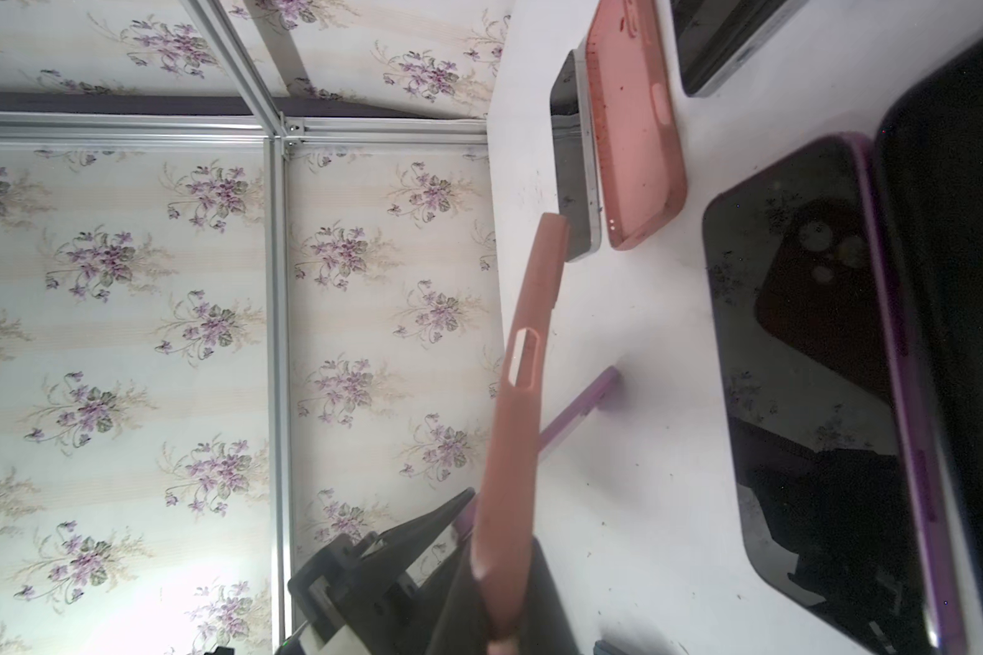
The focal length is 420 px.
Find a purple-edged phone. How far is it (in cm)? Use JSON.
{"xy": [832, 450], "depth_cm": 13.3}
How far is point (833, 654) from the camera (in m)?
0.146
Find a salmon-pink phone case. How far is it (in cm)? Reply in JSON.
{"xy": [641, 168], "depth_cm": 24.7}
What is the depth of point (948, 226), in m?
0.103
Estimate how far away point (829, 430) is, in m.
0.134
